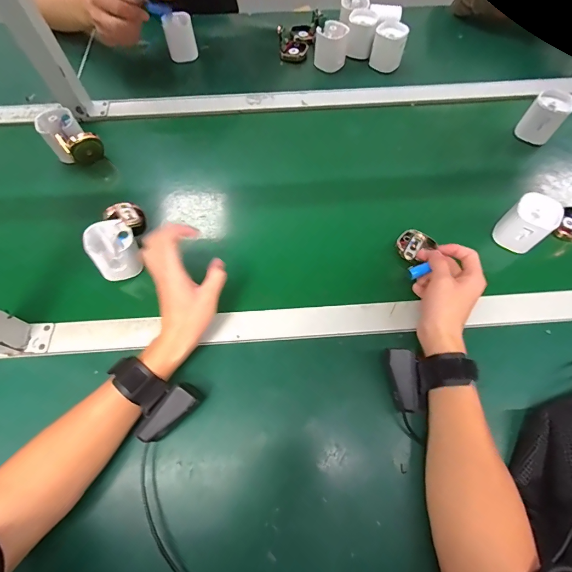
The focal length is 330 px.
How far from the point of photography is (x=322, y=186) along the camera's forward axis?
1.727 ft

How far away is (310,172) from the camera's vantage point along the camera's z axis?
24.57 inches

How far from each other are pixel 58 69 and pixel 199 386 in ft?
1.871

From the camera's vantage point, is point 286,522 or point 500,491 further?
point 286,522

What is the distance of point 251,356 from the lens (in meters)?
0.420

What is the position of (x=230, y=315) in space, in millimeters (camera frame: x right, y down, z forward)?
(-73, 40, 437)

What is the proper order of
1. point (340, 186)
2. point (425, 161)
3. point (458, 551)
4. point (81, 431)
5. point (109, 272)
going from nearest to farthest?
point (458, 551)
point (81, 431)
point (109, 272)
point (340, 186)
point (425, 161)

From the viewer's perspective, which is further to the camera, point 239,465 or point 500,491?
point 239,465

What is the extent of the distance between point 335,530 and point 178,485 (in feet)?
0.568

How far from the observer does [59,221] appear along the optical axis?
1.700 feet

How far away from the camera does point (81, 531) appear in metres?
0.335

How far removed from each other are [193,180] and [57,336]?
12.66 inches

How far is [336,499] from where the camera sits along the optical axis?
35.3 cm

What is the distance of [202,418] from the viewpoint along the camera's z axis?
1.276ft

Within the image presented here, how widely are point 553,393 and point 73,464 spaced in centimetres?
53.7

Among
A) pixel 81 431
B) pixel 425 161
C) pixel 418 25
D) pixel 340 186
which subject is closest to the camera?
pixel 81 431

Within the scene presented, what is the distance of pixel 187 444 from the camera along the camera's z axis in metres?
0.376

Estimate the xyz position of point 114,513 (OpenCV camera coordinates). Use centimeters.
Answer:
(-18.2, 24.1, 35.0)

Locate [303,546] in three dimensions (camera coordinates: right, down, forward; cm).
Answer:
(1.8, 26.4, 33.5)

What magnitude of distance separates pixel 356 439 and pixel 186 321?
0.234 m

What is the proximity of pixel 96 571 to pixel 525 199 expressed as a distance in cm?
66.3

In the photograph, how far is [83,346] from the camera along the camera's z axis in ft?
1.382
